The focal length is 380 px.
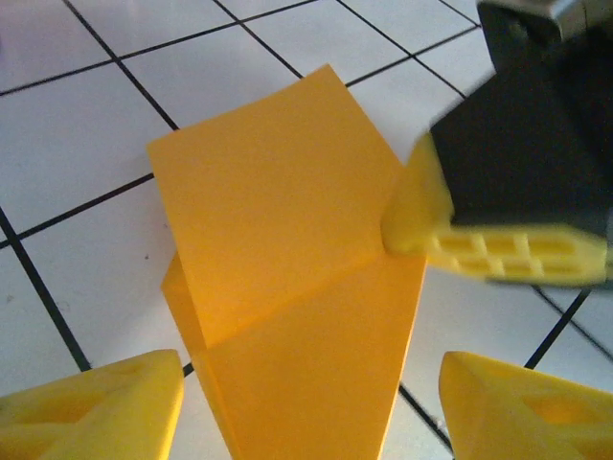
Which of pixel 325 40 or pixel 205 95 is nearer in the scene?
pixel 205 95

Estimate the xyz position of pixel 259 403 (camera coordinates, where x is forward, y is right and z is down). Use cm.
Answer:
(10.8, -1.3, 4.9)

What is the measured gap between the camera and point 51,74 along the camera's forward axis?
0.236m

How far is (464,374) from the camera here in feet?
0.268

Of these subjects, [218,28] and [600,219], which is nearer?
[600,219]

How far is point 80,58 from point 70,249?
144mm

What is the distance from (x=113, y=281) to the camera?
17.4 cm

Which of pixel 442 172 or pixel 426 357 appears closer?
pixel 442 172

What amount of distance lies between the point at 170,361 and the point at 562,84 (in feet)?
0.392

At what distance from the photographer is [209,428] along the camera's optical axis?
150 mm

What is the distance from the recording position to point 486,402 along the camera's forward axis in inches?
2.86

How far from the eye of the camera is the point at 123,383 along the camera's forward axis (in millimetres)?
73

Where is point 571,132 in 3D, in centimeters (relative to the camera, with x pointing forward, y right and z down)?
(8.8, 6.2, -2.3)

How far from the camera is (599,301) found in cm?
21.0

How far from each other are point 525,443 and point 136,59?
288mm

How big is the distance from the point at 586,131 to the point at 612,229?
0.024 meters

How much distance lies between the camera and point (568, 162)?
86mm
